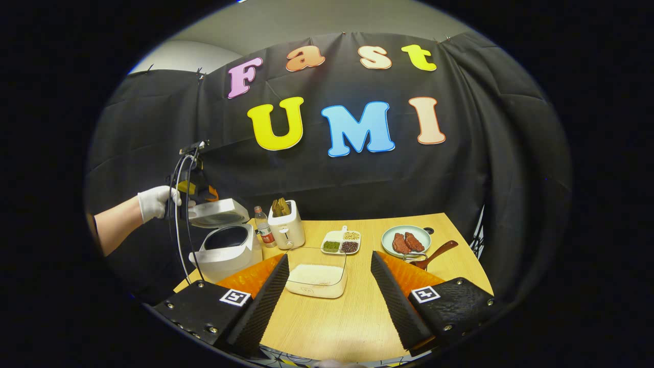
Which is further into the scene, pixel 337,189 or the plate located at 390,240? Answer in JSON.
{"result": "pixel 337,189"}
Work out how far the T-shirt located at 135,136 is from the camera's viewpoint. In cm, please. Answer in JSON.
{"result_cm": null}
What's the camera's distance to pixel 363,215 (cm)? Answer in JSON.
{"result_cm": 90.4}
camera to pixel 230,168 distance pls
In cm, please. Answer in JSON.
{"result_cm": 88.6}
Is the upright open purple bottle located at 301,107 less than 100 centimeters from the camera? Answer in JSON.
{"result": null}
